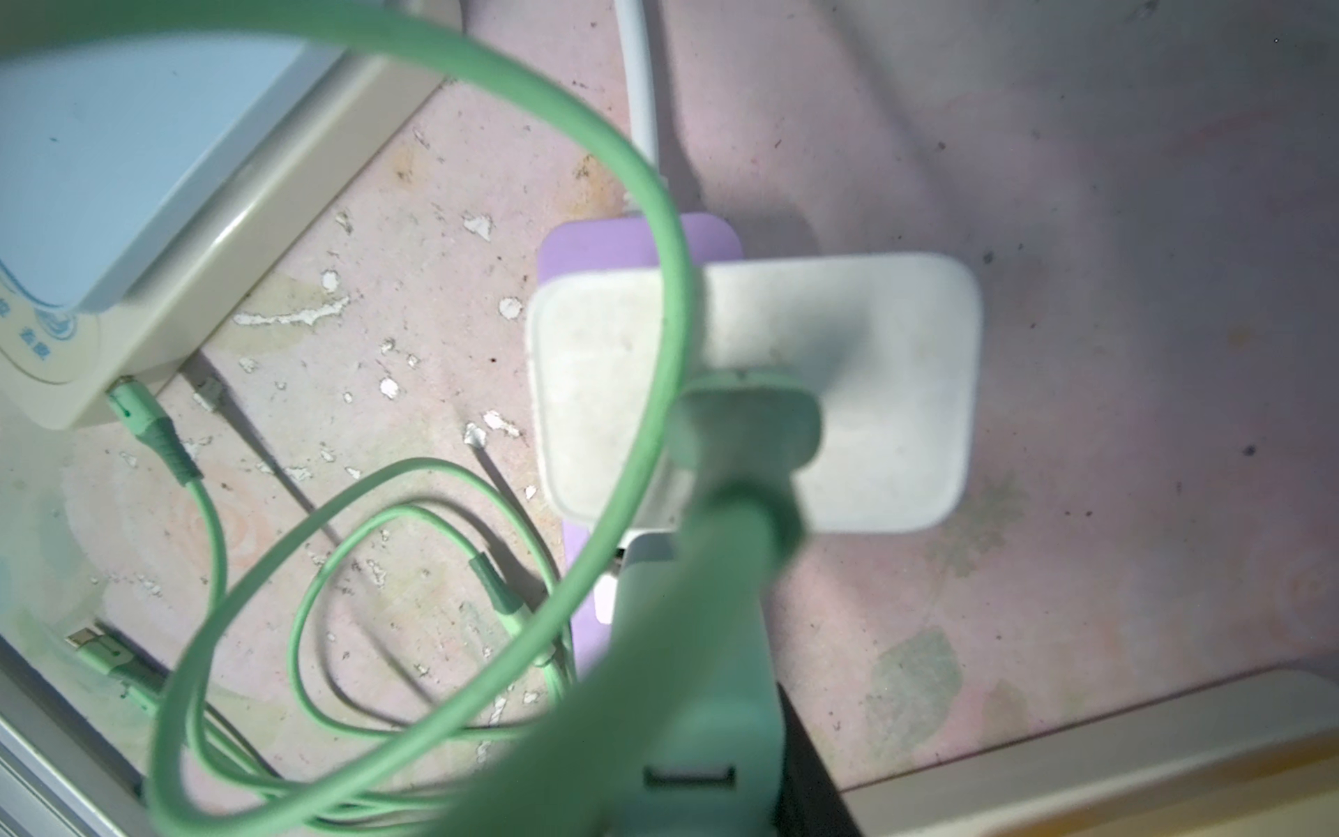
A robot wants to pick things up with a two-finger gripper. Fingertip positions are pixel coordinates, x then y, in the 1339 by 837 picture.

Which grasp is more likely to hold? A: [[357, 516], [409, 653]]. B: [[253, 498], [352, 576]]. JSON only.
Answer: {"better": "B", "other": "misses"}

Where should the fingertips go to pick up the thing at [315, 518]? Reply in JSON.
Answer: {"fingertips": [[270, 499], [345, 564]]}

